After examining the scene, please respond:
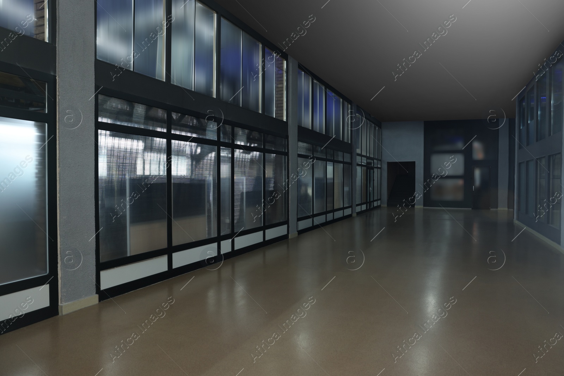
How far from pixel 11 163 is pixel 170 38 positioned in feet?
9.67

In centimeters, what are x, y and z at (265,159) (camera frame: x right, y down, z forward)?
(-37, -63, 844)

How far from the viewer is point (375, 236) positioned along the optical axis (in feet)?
33.2

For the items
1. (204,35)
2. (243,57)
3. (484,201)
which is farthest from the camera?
(484,201)

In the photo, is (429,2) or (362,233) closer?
(429,2)

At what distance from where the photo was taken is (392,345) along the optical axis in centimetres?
339

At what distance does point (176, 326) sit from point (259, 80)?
5938 millimetres

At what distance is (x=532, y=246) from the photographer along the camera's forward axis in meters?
8.64

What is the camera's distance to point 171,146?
5.62 meters

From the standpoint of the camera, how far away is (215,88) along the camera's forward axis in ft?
22.0

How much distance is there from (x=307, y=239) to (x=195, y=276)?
4.34m

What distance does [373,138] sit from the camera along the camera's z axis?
19.3 meters

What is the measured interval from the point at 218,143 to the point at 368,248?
4.09 metres

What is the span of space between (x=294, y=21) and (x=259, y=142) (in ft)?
8.30

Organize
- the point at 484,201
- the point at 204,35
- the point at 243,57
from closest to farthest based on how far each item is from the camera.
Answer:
the point at 204,35 < the point at 243,57 < the point at 484,201

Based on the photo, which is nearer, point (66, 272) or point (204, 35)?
point (66, 272)

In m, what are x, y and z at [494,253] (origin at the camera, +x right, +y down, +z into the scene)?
(4.40, 1.36, 7.75)

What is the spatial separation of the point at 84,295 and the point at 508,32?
9044 millimetres

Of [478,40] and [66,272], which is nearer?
[66,272]

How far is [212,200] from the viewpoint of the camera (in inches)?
259

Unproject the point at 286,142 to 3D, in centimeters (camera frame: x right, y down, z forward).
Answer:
(11, -114, 947)

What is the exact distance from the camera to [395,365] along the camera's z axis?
3.03m

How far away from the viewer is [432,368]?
2979mm
